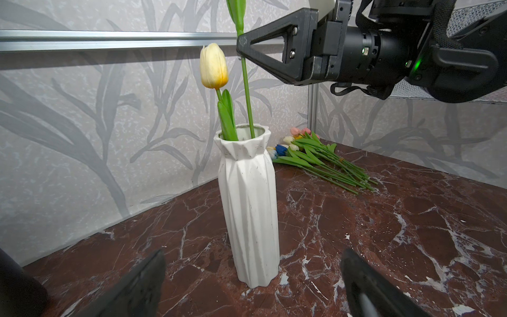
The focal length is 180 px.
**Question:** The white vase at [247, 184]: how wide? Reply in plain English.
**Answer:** Measured across, the white vase at [247, 184] comes to 2.9 inches.

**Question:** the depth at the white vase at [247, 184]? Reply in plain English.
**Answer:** Looking through the camera, the white vase at [247, 184] is about 8.4 inches away.

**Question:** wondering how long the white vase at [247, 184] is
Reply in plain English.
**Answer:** The physical length of the white vase at [247, 184] comes to roughly 9.6 inches.

